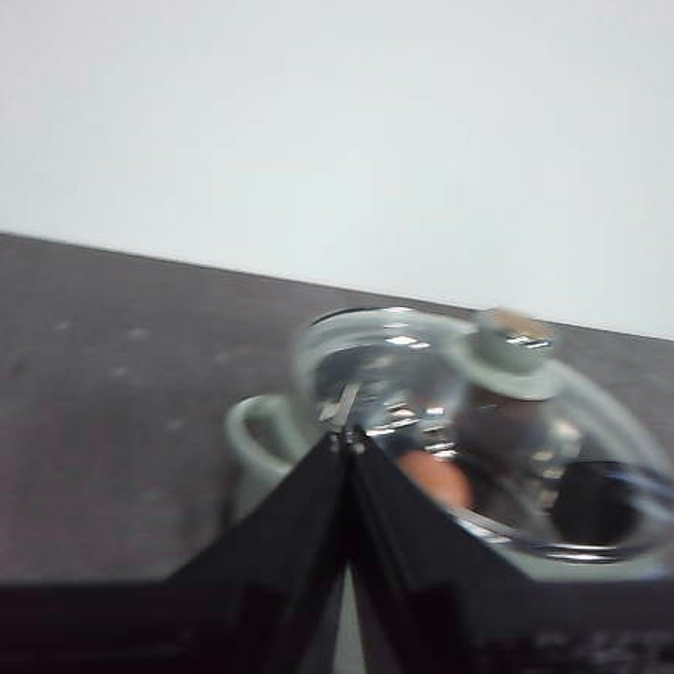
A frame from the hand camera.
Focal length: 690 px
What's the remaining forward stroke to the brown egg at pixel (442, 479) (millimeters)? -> 240 millimeters ahead.
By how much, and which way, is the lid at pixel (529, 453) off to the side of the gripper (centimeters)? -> Roughly 12.6 centimeters right.
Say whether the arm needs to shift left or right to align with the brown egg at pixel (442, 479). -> Going by the photo, right.
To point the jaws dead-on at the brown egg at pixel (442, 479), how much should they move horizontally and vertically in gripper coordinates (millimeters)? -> Go 58 millimeters right and 171 millimeters down.
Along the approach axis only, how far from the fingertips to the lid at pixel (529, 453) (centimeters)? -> Roughly 29.7 centimeters ahead of the tips.
